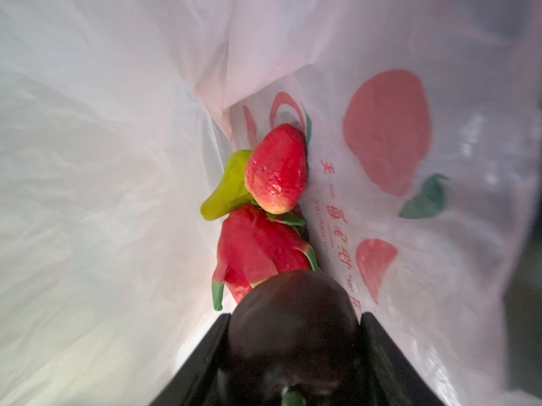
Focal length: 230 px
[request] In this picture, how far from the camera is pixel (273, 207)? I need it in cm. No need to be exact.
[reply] Approx. 20 centimeters
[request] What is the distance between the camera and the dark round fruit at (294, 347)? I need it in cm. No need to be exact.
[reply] Approx. 7 centimeters
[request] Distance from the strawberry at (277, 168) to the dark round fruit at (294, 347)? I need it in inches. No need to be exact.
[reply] Approx. 5 inches
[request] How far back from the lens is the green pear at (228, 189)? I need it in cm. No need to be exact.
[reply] Approx. 25 centimeters
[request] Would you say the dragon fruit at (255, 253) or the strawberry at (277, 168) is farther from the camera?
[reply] The dragon fruit
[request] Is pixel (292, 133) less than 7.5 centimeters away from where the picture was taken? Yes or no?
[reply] No
